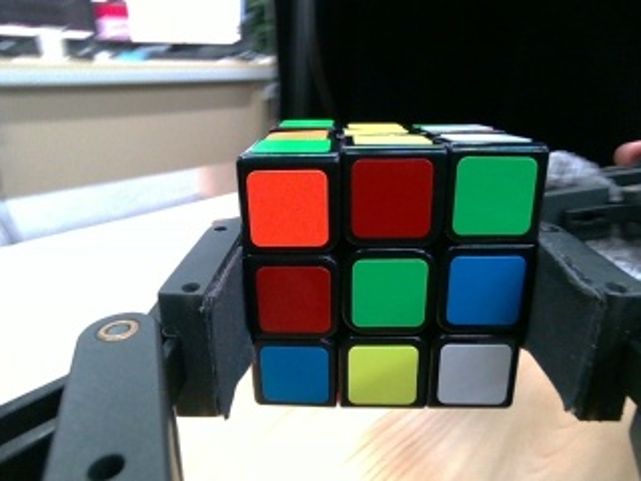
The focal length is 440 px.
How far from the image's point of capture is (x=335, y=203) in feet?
0.277

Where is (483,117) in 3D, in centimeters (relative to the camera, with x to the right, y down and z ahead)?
(46.5, -35.1, 121.9)

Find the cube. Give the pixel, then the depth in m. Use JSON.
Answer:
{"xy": [391, 263], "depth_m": 0.087}

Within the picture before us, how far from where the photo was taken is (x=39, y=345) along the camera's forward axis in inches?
12.44

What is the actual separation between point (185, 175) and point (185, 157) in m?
0.090

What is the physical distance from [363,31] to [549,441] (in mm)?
1421

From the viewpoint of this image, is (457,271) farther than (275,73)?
No

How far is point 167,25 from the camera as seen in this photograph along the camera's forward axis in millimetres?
1919

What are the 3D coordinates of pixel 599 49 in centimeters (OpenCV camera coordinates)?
(65.5, -44.9, 98.8)

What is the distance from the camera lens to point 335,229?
0.086 meters

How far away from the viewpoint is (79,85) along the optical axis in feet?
4.697

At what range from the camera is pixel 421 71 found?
4.329 feet

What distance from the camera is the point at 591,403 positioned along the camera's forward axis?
7.3cm

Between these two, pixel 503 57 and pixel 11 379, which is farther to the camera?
pixel 503 57

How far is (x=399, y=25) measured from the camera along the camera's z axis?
52.50 inches

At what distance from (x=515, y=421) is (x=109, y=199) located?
1.660 m

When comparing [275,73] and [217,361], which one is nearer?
[217,361]

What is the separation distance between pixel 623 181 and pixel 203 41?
7.063ft
